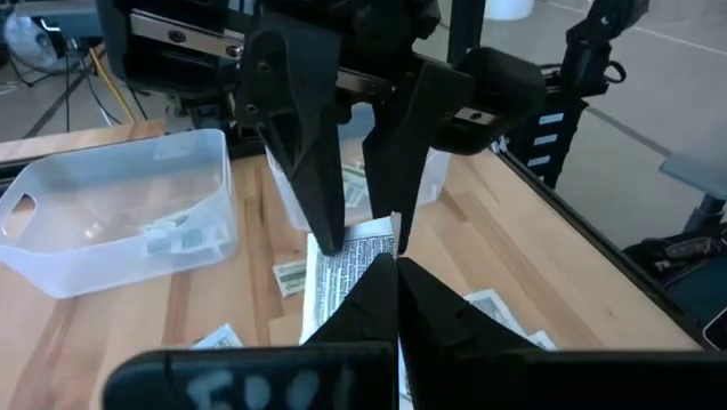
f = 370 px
1. How far does pixel (x=702, y=241) lie from the point of view of this shot? A rough figure will do. Spell it out.
Sixty-three centimetres.
2. How far back from the lens is pixel (x=486, y=360)? A rough figure will do. Spell it out.
Five centimetres.
3. Let me know the depth of pixel (x=187, y=77). A rough figure will do. Spell it out.
Sixteen centimetres.
4. Need depth of pixel (x=216, y=255) from the camera. A rough figure will do. Spell it out.
Thirty-six centimetres.
5. Which is nearer in depth, pixel (x=180, y=206) or pixel (x=588, y=300)?
Pixel (x=588, y=300).
6. how far apart pixel (x=702, y=241) and pixel (x=455, y=268)
A rough figure will do. Spell it out.
Fifty-seven centimetres.
7. From where this photo was taken, how far away is pixel (x=455, y=268)? A rough figure will do. Spell it out.
Thirty-five centimetres.
